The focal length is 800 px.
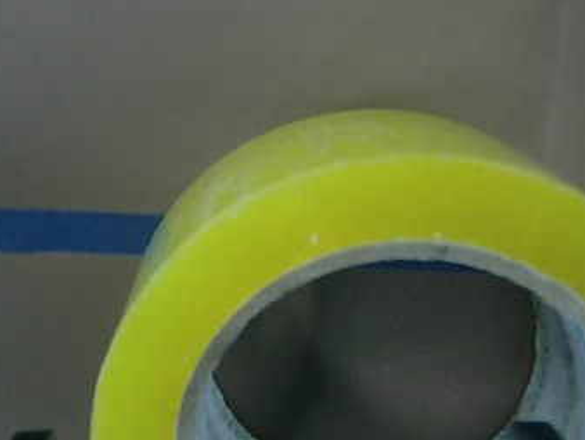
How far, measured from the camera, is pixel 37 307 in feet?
0.60

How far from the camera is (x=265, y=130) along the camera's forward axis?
0.569 ft

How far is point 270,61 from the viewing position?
6.68 inches

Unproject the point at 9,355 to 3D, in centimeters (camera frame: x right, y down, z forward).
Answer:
(-6.7, 3.2, 18.6)

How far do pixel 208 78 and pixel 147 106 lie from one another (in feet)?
0.05

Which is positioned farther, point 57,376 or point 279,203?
point 57,376

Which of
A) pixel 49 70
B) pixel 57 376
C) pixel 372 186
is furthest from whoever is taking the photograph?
pixel 57 376

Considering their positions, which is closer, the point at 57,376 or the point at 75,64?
the point at 75,64

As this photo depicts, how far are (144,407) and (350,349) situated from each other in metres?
0.07

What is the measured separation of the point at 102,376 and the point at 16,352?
0.06 metres

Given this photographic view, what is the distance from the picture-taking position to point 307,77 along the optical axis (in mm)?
171

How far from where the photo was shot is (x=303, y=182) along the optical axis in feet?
0.41

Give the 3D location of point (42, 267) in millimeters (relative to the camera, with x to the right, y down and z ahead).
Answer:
(-57, 11, 181)

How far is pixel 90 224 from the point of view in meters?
0.18

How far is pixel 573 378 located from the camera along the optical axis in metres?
0.17

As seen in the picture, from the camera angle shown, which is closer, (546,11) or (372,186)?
(372,186)

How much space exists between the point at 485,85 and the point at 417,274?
4.4 centimetres

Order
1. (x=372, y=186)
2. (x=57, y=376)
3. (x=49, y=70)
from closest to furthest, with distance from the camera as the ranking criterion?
(x=372, y=186)
(x=49, y=70)
(x=57, y=376)

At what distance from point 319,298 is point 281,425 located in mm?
33

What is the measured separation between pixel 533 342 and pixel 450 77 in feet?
0.21

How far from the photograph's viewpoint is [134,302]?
0.429 ft

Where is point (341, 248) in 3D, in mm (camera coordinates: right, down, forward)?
(8, 4, 128)

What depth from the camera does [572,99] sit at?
175 millimetres
